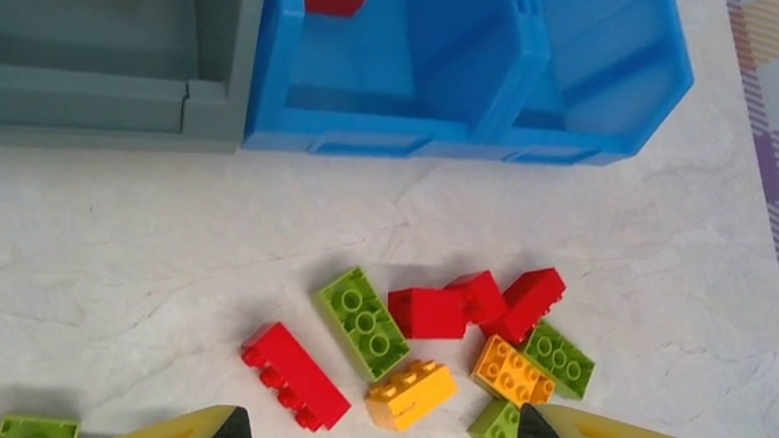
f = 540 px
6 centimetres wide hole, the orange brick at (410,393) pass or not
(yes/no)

Yes

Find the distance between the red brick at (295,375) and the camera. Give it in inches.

11.5 inches

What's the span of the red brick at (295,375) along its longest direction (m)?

0.066 metres

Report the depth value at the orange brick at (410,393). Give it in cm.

31.9 centimetres

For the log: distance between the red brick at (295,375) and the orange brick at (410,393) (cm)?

7.2 centimetres

